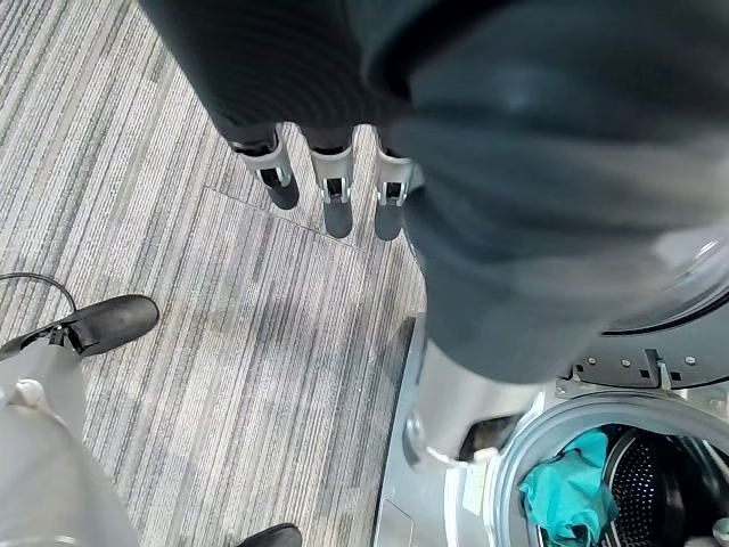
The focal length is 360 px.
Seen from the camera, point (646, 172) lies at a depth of 1.8 inches.
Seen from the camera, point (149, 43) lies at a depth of 20.8 inches.
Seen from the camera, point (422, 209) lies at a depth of 2.7 inches.
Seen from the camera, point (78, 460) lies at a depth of 8.0 inches.
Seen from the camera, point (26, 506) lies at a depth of 6.0 inches.
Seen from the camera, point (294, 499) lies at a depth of 22.7 inches.
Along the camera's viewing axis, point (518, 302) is 2.3 inches out.
